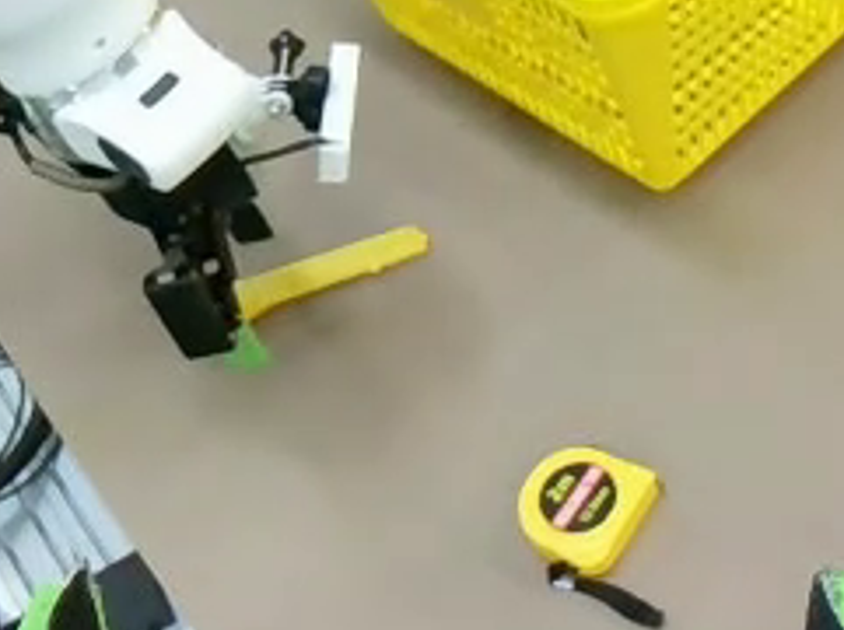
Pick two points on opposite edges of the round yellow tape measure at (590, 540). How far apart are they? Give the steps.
True size ≈ 7.4 cm
Edge pixels: (588, 449), (592, 596)
Size in pixels = √((592 − 588)² + (596 − 449)²) = 147 px
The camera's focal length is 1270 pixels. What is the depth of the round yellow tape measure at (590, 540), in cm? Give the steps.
Distance = focal length × true size ÷ size in pixels = 1270 × 7.4 ÷ 147 = 63.9 cm
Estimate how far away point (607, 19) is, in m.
0.588
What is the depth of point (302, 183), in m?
0.835
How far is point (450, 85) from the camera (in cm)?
85.8
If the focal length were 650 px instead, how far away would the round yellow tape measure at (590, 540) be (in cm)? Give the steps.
Distance = focal length × true size ÷ size in pixels = 650 × 7.4 ÷ 147 = 32.7 cm
